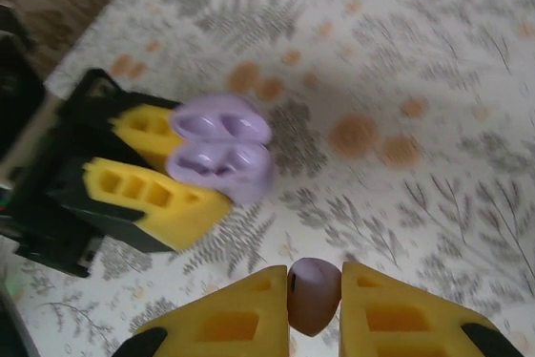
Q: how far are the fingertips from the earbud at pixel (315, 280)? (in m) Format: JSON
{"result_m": 0.007}
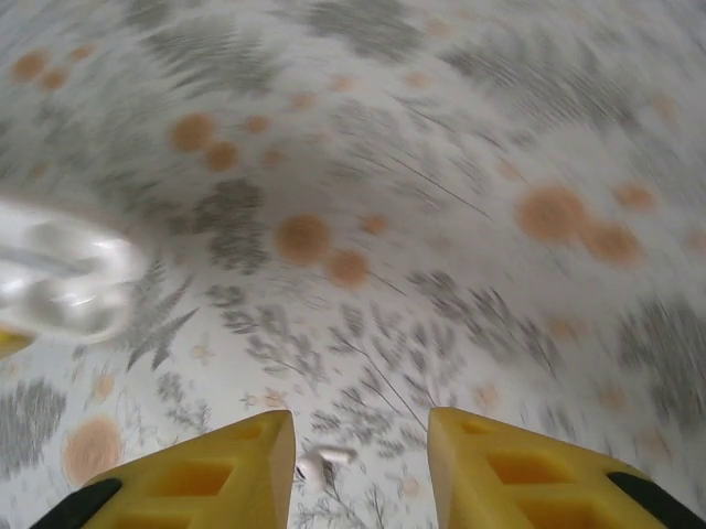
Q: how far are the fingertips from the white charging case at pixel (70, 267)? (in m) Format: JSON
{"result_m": 0.100}
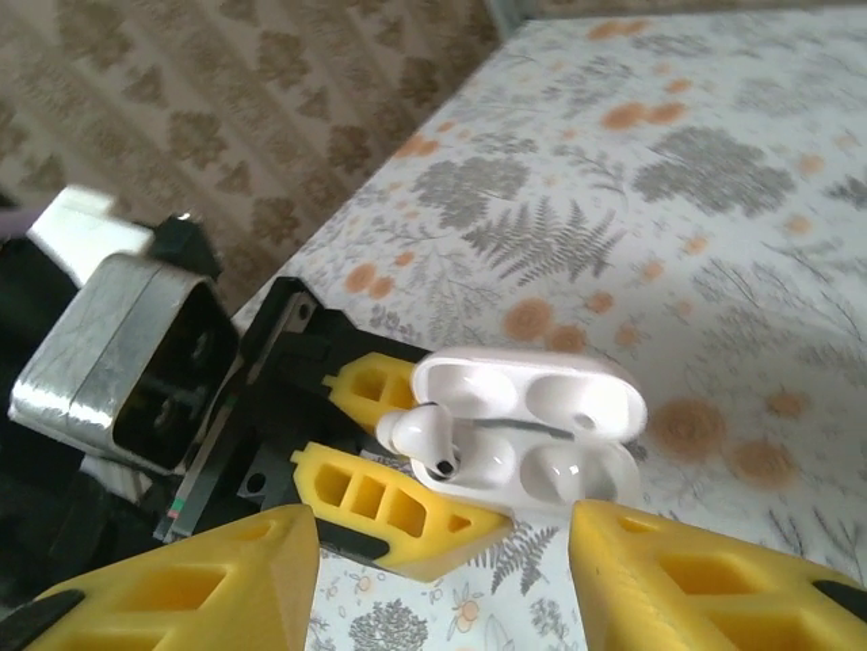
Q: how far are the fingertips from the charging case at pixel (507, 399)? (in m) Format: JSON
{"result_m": 0.037}
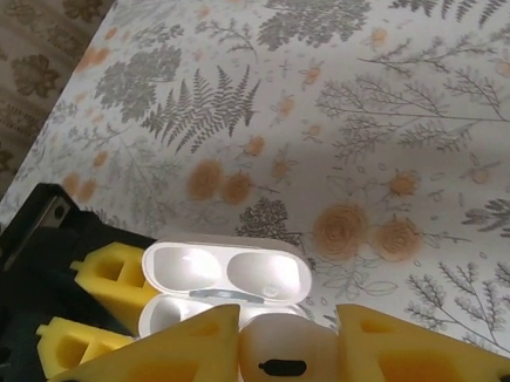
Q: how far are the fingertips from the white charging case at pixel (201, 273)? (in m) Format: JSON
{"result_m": 0.074}
